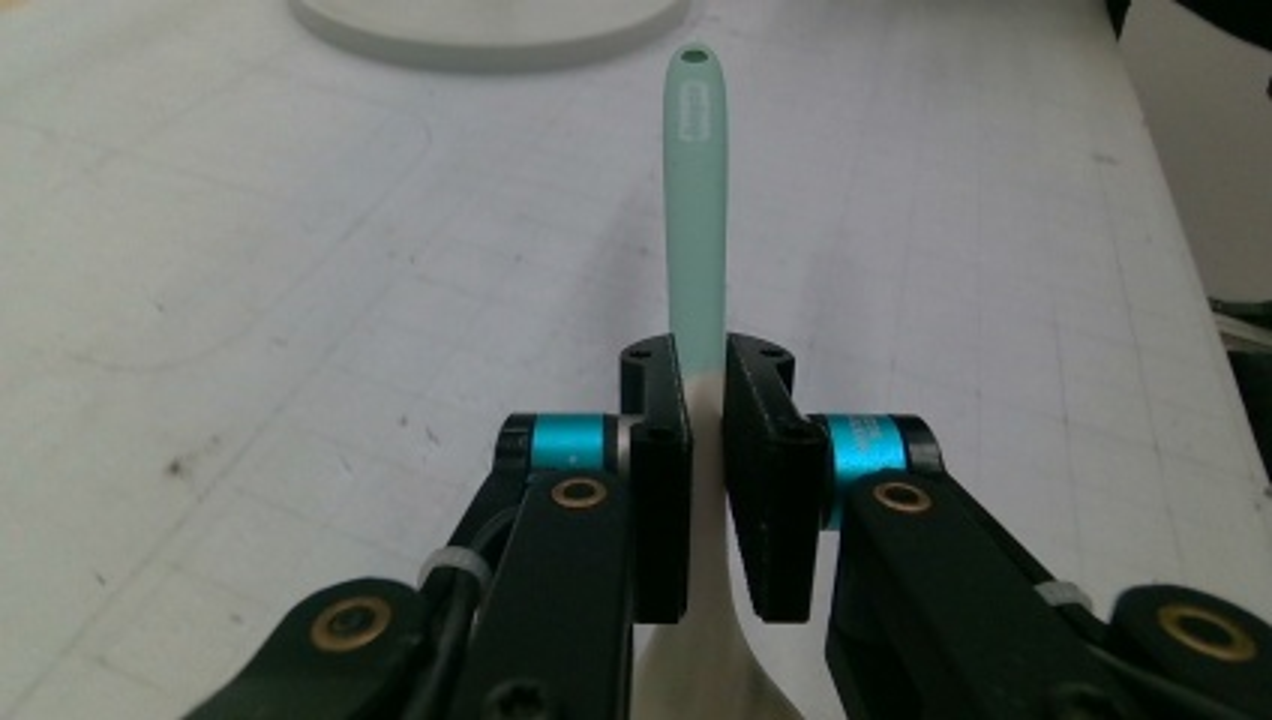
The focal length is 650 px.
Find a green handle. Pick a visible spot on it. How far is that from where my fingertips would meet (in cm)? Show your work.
Where the fingertips would meet: pixel (691, 403), depth: about 11.4 cm
Green handle: pixel (694, 172), depth: about 11.3 cm
Forward = object depth - fingertip depth = 11.3 - 11.4 = -0.1 cm
Right of the fingertips: about 0.0 cm
Down from the fingertips: about -4.0 cm
Total distance = sqrt(forward^2 + right^2 + down^2) = sqrt((-0.1)^2 + 0.0^2 + (-4.0)^2) = 4.0 cm
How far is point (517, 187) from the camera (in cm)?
23.2
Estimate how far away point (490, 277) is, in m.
0.202
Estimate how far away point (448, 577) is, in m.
0.062
